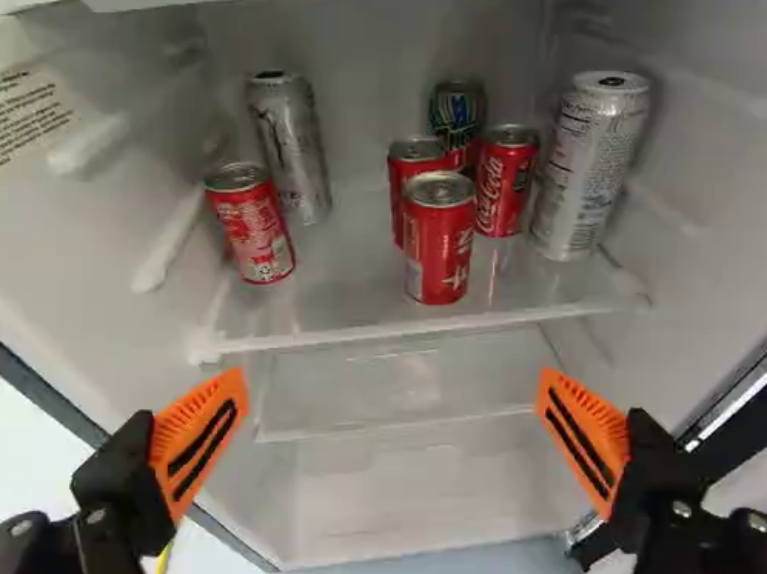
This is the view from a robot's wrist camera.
A person stands in front of the camera, facing it. Which of their hands, left or right, is nearer to the multicoloured can at pixel column 509, row 153?

left

Would the left arm have the shorter reach to the multicoloured can at pixel column 509, row 153, if arms stood at the photo's left and right edges?

no

Suppose the frame were flipped horizontally; would the silver can at pixel column 604, row 106 then be rightward of the partly hidden red can at pixel column 436, row 202?

no

To have a horizontal scan of the image reach the silver can at pixel column 604, row 106 before the partly hidden red can at pixel column 436, row 202, should it begin at the left or right edge?

right

